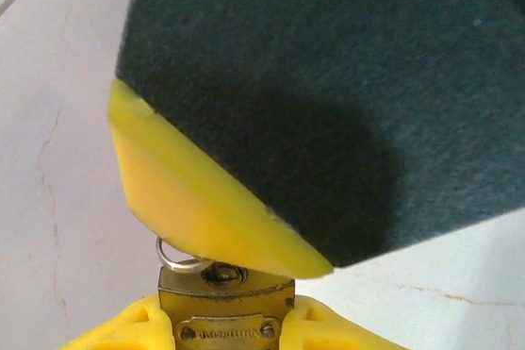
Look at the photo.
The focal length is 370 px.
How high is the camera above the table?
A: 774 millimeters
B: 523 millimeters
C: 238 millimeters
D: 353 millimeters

C

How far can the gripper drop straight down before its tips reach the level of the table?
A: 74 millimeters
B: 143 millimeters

B

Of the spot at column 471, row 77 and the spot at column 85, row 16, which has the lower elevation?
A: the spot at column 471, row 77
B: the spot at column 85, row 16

B

